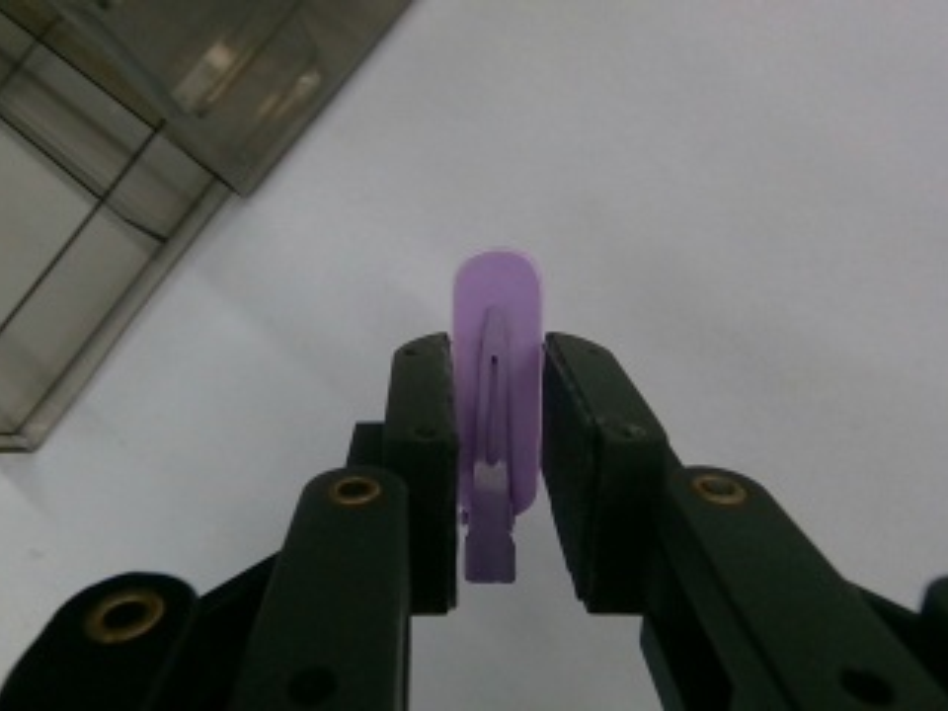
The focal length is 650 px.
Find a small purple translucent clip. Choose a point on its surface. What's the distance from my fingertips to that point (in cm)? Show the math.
Where the fingertips would meet: pixel (497, 392), depth ≈ 11.2 cm
Small purple translucent clip: pixel (496, 315), depth ≈ 9.1 cm
Forward = object depth - fingertip depth = 9.1 - 11.2 = -2.1 cm
Right of the fingertips ≈ -0.2 cm
Down from the fingertips ≈ -1.2 cm
Distance = sqrt(forward^2 + right^2 + down^2) = sqrt((-2.1)^2 + (-0.2)^2 + (-1.2)^2) = 2.4 cm
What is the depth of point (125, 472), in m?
0.163
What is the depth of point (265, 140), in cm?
15.8
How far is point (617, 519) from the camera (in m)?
0.075
